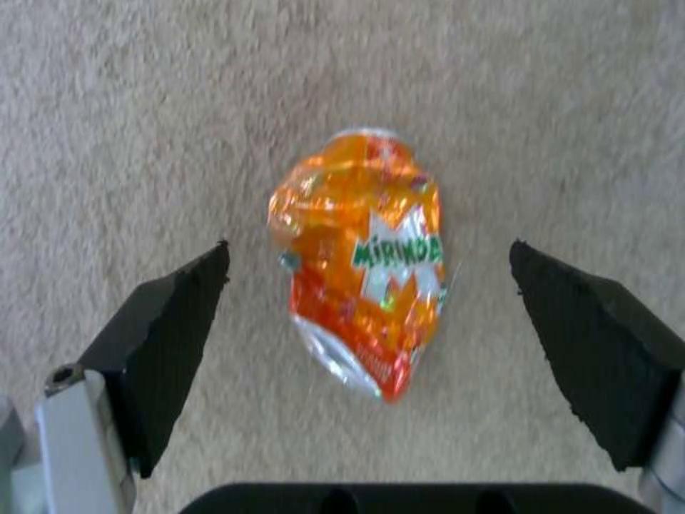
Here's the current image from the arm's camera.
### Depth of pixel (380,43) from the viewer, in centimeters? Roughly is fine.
around 20cm

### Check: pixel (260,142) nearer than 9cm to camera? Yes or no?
no

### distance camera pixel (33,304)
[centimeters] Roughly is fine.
around 24cm

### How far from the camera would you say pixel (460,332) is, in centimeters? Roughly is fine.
around 19cm

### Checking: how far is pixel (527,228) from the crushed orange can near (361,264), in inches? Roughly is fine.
around 4in

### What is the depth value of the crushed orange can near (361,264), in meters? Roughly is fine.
around 0.16m

